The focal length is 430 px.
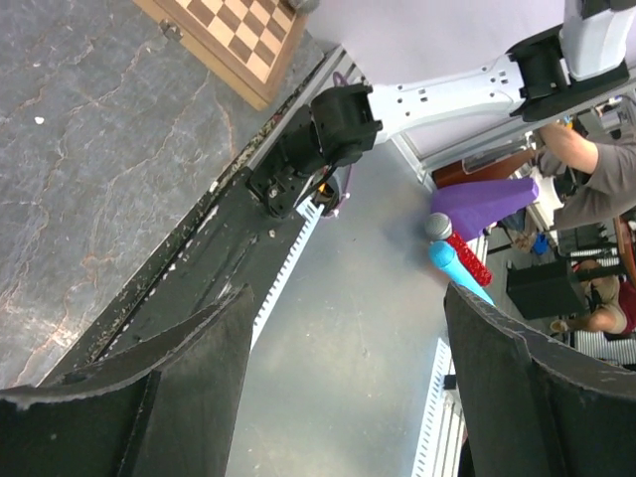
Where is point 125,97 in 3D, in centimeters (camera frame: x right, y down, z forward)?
(-20.0, -14.7, 46.8)

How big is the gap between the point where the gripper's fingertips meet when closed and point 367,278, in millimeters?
529

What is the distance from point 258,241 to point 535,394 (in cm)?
47.9

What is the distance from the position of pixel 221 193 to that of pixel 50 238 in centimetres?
18.7

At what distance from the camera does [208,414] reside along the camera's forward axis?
10.3cm

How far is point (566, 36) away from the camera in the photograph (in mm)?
425

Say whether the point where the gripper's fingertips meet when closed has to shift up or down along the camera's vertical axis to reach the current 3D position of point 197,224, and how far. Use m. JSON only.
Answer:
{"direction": "up", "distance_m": 0.035}

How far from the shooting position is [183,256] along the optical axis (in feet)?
1.524

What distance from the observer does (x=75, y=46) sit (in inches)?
17.49

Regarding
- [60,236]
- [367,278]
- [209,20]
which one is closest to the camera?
[60,236]

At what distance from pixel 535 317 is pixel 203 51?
3399mm

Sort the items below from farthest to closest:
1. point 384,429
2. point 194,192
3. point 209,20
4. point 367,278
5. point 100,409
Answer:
point 367,278 > point 384,429 > point 209,20 > point 194,192 > point 100,409

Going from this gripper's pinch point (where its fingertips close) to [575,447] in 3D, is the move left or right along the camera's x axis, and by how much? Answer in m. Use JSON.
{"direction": "right", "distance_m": 0.027}

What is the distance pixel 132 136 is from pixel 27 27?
124 millimetres

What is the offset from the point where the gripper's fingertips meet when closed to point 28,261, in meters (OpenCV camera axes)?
(-0.246, 0.000, 0.220)

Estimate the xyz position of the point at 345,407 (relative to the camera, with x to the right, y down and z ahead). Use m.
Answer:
(0.037, 0.224, 0.567)

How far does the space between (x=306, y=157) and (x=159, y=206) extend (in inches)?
7.89

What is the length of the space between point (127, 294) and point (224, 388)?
339 millimetres

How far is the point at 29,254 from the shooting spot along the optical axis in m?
0.371

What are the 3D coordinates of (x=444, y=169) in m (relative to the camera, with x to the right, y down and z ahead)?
(0.272, -0.148, 0.902)

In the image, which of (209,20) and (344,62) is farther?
(344,62)

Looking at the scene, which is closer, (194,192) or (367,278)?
(194,192)

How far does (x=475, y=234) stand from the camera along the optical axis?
2.816ft

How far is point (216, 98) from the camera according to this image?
1.817 feet

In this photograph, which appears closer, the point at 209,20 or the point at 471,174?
the point at 209,20

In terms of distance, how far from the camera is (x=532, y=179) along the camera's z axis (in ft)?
2.531

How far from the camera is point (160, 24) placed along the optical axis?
0.522 meters
